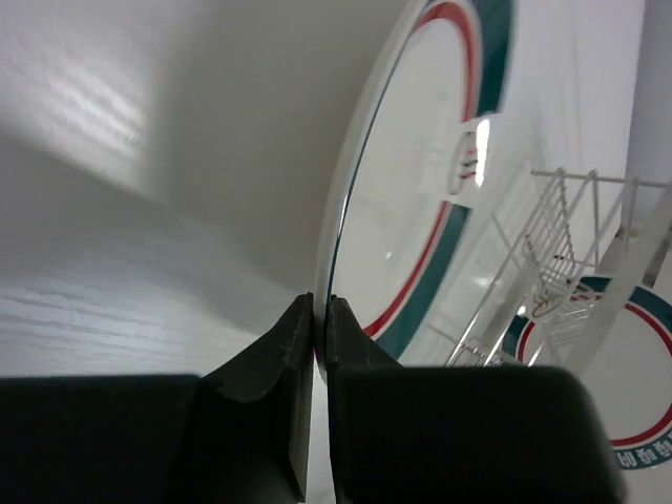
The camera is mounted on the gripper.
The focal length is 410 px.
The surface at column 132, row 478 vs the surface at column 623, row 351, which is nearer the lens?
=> the surface at column 132, row 478
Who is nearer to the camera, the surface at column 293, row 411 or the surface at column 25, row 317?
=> the surface at column 293, row 411
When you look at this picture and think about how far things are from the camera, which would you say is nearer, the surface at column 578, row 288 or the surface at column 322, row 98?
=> the surface at column 322, row 98
